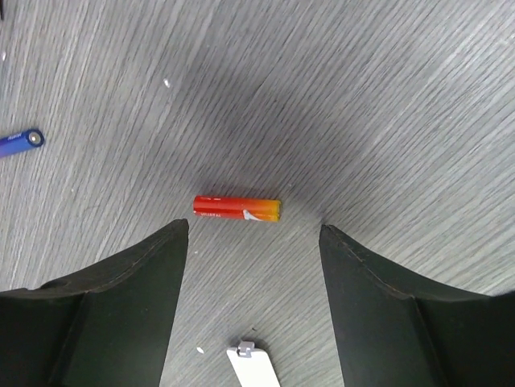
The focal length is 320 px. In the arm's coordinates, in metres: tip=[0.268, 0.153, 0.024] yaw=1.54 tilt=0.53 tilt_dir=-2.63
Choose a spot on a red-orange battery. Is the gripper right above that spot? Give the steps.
Red-orange battery: at (206, 205)
Going straight down, the gripper lands at: (259, 220)
Error right in the image: about -0.025 m
Error up in the image: about 0.007 m
Image right, in the arm's axes = (cos(yaw), sin(yaw)) = (cos(1.54), sin(1.54)) = (0.031, 1.000)
Image up, in the arm's axes = (-sin(yaw), cos(yaw)) = (-1.000, 0.031)
Move = error right * image right + error up * image up = -0.025 * (0.031, 1.000) + 0.007 * (-1.000, 0.031) = (-0.008, -0.025) m
Target = tip + move = (0.268, 0.153) + (-0.008, -0.025) = (0.260, 0.128) m
Length of the move = sqrt((-0.008)^2 + (-0.025)^2) = 0.026 m
Lined up (within 0.02 m)? 0.026 >= 0.02, so no
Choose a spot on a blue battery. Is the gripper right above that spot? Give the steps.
Blue battery: at (30, 139)
Going straight down, the gripper lands at: (259, 220)
Error right in the image: about -0.123 m
Error up in the image: about 0.035 m
Image right, in the arm's axes = (cos(yaw), sin(yaw)) = (cos(1.54), sin(1.54)) = (0.031, 1.000)
Image up, in the arm's axes = (-sin(yaw), cos(yaw)) = (-1.000, 0.031)
Move = error right * image right + error up * image up = -0.123 * (0.031, 1.000) + 0.035 * (-1.000, 0.031) = (-0.039, -0.122) m
Target = tip + move = (0.268, 0.153) + (-0.039, -0.122) = (0.229, 0.031) m
Length of the move = sqrt((-0.039)^2 + (-0.122)^2) = 0.128 m
Lined up (within 0.02 m)? 0.128 >= 0.02, so no
